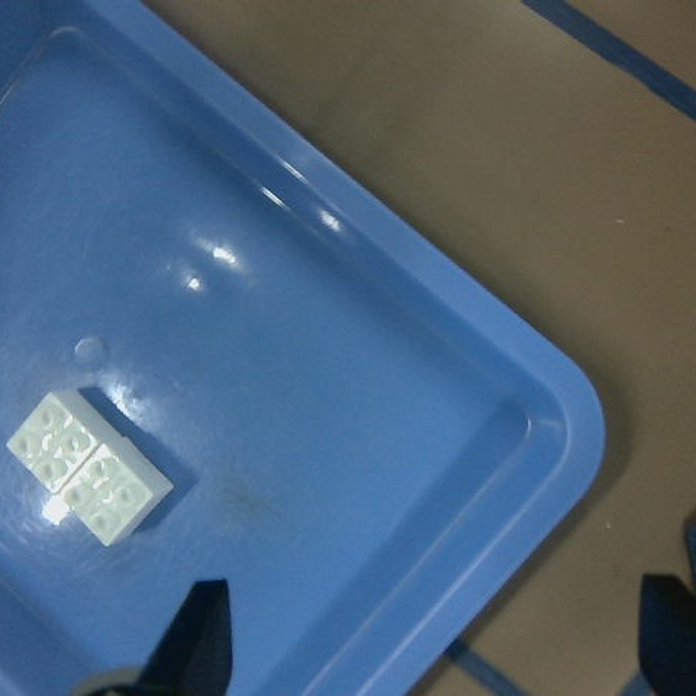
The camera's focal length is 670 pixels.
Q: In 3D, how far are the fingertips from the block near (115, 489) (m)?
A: 0.207 metres
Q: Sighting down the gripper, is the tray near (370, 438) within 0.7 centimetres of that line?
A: no
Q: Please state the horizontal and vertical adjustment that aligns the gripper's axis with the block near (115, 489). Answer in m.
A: left: 0.137 metres, down: 0.026 metres
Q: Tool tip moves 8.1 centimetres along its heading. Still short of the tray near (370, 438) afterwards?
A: yes
